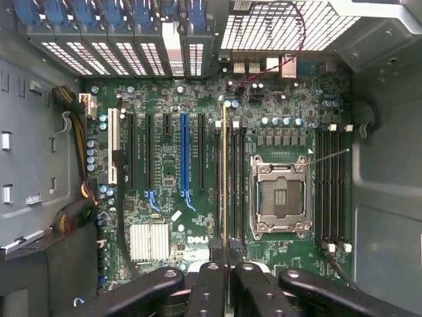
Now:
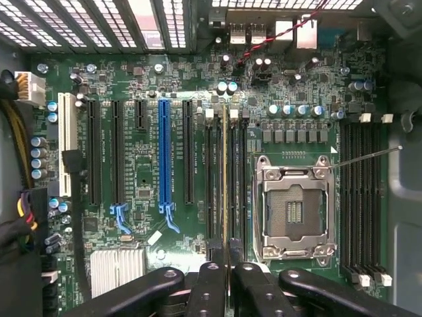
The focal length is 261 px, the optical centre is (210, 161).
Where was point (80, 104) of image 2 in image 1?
[124, 116]
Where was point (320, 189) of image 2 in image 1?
[299, 180]
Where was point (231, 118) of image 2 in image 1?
[234, 127]
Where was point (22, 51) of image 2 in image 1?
[81, 78]
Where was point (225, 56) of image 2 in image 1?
[229, 81]
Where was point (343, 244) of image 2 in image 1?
[317, 221]
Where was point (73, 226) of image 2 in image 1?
[117, 206]
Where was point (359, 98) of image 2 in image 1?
[330, 112]
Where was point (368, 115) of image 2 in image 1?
[335, 125]
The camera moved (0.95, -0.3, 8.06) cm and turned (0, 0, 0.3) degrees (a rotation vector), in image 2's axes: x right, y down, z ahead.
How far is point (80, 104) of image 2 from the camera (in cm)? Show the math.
In image 1: (124, 116)
Lens distortion: small
Without the rotation = (124, 116) rotated by (0, 0, -0.3) degrees = (124, 116)
Parallax in x = 124 - 80 = 44 px
Pixels from centre = 124 - 210 = -86 px
Depth = (focal length * move right - pixels from centre * move ahead) / parallax = (261 * 0.95 - (-86) * 8.06) / 44 = (247.95 - (-693.16)) / 44 = 941.11 / 44 = 21.4 cm
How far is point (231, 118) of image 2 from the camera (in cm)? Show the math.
In image 1: (234, 127)
Lens distortion: small
Without the rotation = (234, 127) rotated by (0, 0, -0.3) degrees = (234, 127)
Parallax in y = 127 - 118 = 9 px, too small to triangulate
Depth: about 21.7 cm
